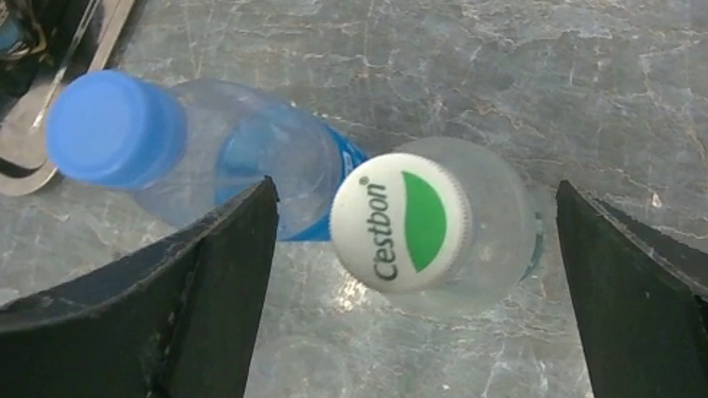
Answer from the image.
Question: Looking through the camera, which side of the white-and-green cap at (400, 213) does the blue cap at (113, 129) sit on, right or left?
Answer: left

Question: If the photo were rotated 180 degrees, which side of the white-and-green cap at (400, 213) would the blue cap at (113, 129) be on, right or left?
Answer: right

